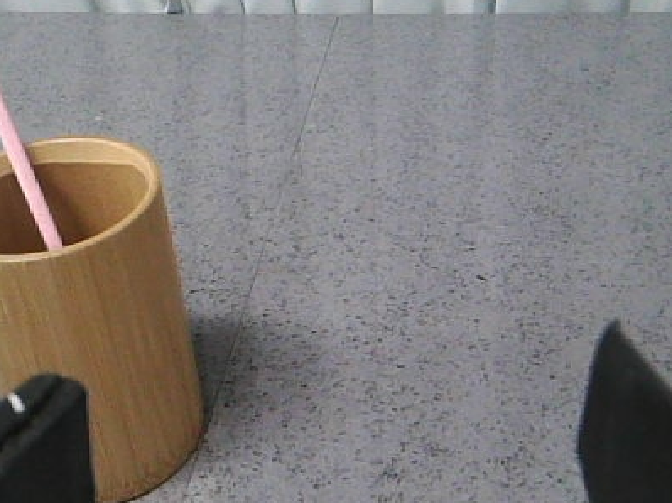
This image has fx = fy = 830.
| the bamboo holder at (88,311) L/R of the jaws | Left. |
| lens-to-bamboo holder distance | 0.289 m. |
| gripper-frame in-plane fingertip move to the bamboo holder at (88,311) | Left by 0.082 m; down by 0.067 m. |
